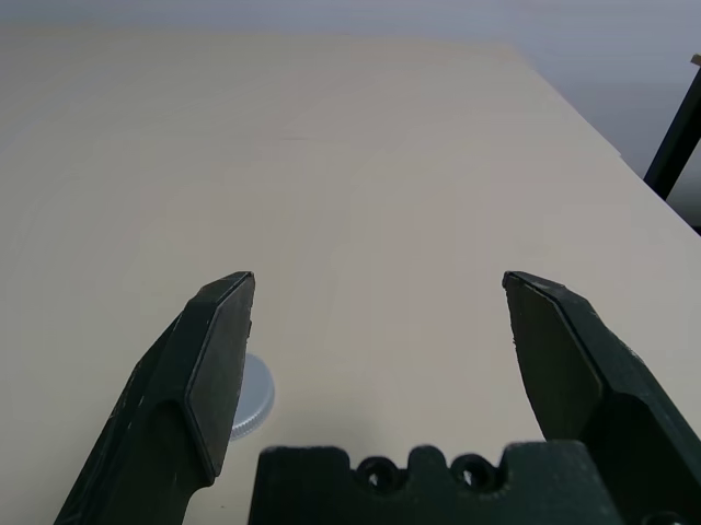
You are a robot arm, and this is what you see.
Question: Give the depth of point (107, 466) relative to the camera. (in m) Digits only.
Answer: 0.064

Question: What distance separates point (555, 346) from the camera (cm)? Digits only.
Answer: 9.2

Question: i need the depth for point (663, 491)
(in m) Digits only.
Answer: 0.066

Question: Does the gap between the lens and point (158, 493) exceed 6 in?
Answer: Nope

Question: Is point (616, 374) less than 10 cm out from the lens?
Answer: Yep

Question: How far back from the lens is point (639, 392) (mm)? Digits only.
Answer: 72

